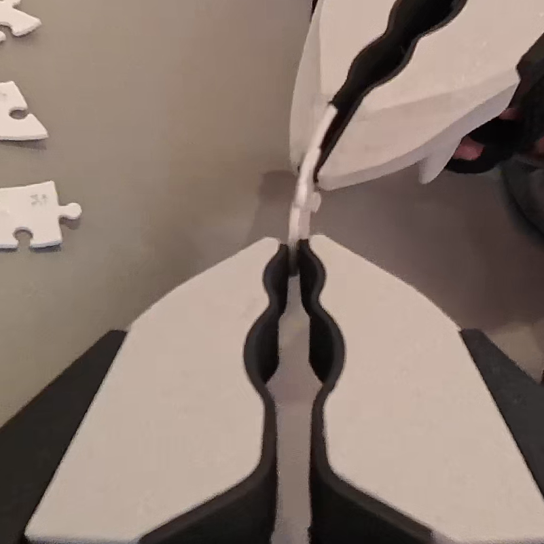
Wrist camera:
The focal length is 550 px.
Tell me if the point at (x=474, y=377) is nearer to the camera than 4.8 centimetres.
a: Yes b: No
b
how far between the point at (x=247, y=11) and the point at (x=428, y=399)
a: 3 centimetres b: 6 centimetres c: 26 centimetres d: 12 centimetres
c
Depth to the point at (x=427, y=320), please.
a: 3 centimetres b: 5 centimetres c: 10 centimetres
c
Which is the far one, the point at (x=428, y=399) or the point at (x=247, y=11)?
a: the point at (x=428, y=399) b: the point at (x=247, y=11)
b
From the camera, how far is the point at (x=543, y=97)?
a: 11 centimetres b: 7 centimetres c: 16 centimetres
c
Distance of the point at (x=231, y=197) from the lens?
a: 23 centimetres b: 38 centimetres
a
